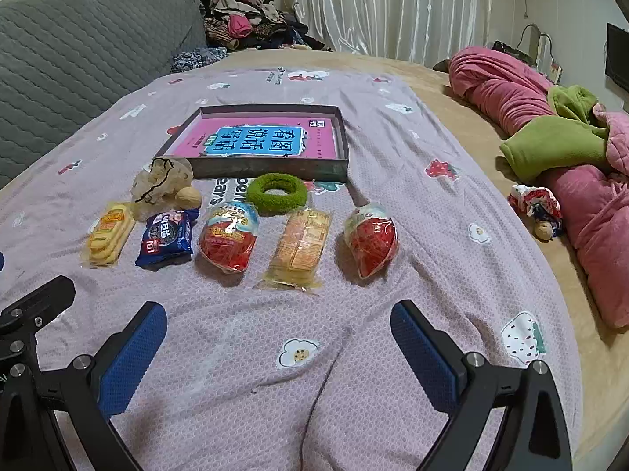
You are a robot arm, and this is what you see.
Starting your eye at the beige pouch at (161, 178) in the image and moving it to the orange wafer pack at (301, 248), does your gaze move right or left? right
If an editor dragged the two together until they overlapped, respecting occlusion by depth, which of the pink book at (259, 140) or the red egg-shaped pack at (229, 240) would get covered? the pink book
Which way should the camera pan to push the blue Oreo pack at (168, 237) out of the frame as quickly as possible: right or left? right
Swinging the camera left or right: which one points it more at the yellow biscuit pack at (110, 237)? left
If a sensor reports each object's distance from the lens in meters, which reading would be higher, the pink book at (259, 140) or the red egg-shaped pack at (229, 240)? the pink book
